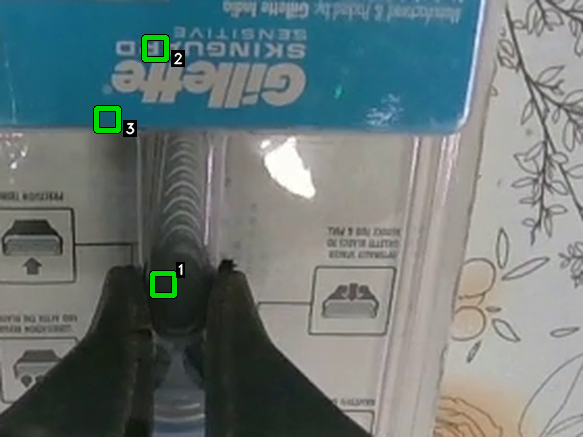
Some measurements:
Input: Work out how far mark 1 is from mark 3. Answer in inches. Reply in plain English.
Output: 1.3 in
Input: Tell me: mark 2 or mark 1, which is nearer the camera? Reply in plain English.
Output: Mark 2 is the nearer one.
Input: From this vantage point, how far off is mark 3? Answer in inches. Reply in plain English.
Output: Maybe 4.7 in.
